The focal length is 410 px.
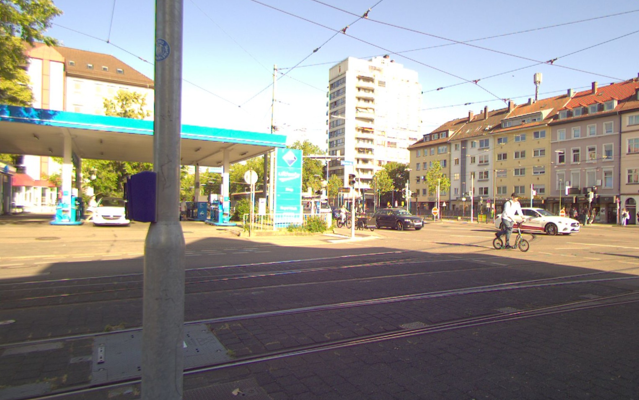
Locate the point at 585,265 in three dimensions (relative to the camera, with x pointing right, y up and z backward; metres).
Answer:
(6.35, -1.49, -9.45)

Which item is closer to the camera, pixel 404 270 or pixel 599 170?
pixel 404 270

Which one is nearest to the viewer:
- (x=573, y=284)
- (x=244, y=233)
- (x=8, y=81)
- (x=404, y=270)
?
(x=573, y=284)

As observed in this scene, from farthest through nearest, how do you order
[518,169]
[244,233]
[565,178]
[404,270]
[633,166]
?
[518,169] > [565,178] > [633,166] > [244,233] > [404,270]

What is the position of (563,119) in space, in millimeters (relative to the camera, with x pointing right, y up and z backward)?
(36213, 11435, -59069)

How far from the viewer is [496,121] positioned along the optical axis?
72.0 metres

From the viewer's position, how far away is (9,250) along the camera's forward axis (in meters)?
12.5

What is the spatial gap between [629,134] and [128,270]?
62.4 meters

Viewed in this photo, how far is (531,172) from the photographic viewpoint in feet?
210

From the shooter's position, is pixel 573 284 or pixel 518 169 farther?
pixel 518 169

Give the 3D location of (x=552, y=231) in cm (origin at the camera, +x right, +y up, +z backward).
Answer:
(1232, -163, -2111)

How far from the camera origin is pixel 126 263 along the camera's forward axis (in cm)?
957

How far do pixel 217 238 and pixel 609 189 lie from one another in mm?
57205

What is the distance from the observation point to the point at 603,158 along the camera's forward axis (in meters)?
54.3

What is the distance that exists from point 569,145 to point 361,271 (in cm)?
6243

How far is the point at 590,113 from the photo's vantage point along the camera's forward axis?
183ft

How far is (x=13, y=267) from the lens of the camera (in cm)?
903

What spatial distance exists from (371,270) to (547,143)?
6399 cm

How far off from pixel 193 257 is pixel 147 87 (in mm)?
9373

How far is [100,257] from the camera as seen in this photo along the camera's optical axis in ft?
36.1

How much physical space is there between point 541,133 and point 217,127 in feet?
188

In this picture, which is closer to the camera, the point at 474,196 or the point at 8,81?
the point at 8,81

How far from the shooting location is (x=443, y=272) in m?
8.23
